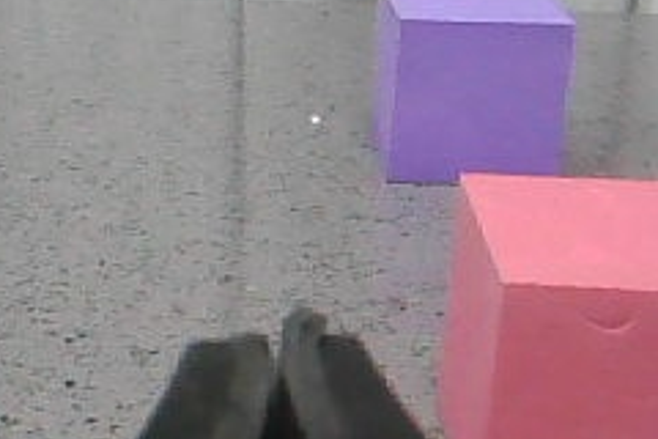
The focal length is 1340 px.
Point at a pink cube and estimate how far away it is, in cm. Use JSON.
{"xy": [626, 327], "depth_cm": 26.1}
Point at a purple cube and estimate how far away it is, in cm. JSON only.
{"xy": [472, 53], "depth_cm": 45.9}
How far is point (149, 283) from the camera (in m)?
0.389
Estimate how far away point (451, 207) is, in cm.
45.5
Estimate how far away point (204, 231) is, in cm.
42.7
